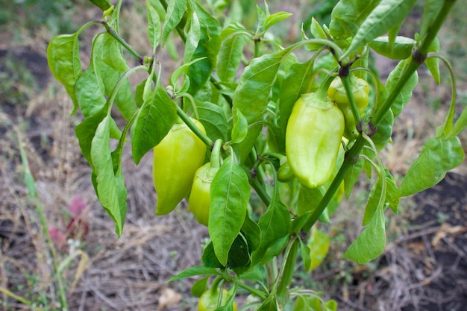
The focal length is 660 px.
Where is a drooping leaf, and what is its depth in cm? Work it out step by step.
Pixel: (107, 174)
Endpoints: (102, 119), (118, 236)
Size in the image = √((118 - 102)² + (236 - 119)²) = 118 px
True size ≈ 10.4 cm
Depth = focal length · true size / size in the image = 660 · 10.4 / 118 = 58.2 cm
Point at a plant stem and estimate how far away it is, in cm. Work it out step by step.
Pixel: (122, 42)
Endpoints: (99, 21), (143, 63)
Size in the image = √((143 - 99)² + (63 - 21)²) = 61 px
True size ≈ 5.9 cm
Depth = focal length · true size / size in the image = 660 · 5.9 / 61 = 63.8 cm
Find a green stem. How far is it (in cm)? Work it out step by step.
Pixel: (350, 98)
Endpoints: (345, 75), (359, 130)
Size in the image = √((359 - 345)² + (130 - 75)²) = 57 px
True size ≈ 5.3 cm
Depth = focal length · true size / size in the image = 660 · 5.3 / 57 = 61.4 cm
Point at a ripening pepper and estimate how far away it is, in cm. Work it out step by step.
Pixel: (176, 165)
Endpoints: (162, 214), (192, 119)
Size in the image = √((192 - 162)² + (214 - 119)²) = 100 px
True size ≈ 9.9 cm
Depth = focal length · true size / size in the image = 660 · 9.9 / 100 = 65.3 cm
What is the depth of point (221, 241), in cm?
60.6
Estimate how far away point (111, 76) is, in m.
0.704
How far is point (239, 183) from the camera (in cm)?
60.6
